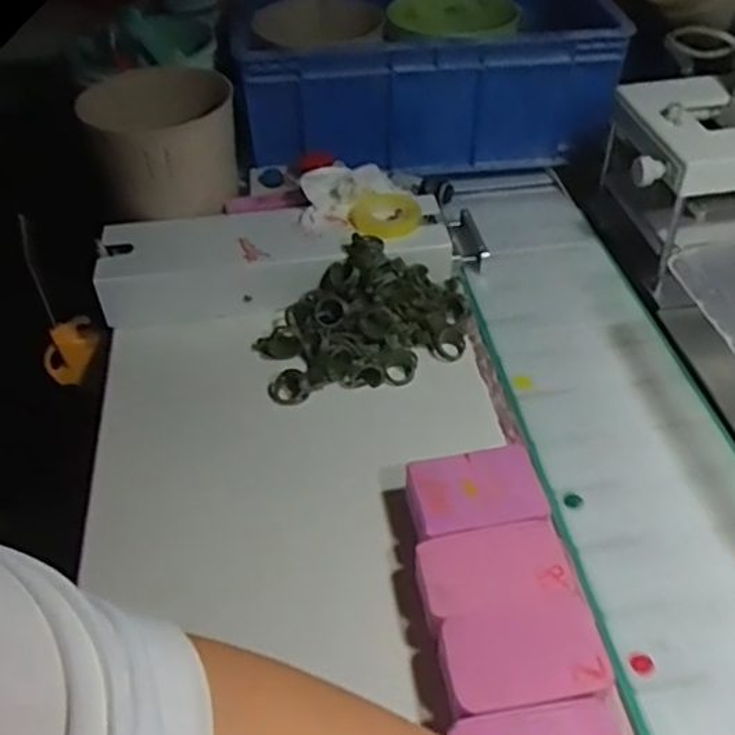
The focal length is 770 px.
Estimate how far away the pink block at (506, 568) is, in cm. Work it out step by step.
Opposite edges: (418, 588), (565, 550)
True size ~ 7.6 cm
Apparent size = sqrt((565 - 418)**2 + (588 - 550)**2) = 152 px
Distance from the camera = focal length * true size / apparent size = 770 * 7.6 / 152 = 38.5 cm
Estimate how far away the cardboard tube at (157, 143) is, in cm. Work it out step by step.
Opposite edges: (77, 117), (233, 117)
True size ~ 12.0 cm
Apparent size = 233 - 77 = 156 px
Distance from the camera = focal length * true size / apparent size = 770 * 12.0 / 156 = 59.2 cm
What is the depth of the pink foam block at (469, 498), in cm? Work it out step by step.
Opposite edges: (408, 504), (538, 480)
True size ~ 7.2 cm
Apparent size = sqrt((538 - 408)**2 + (504 - 480)**2) = 132 px
Distance from the camera = focal length * true size / apparent size = 770 * 7.2 / 132 = 42.0 cm
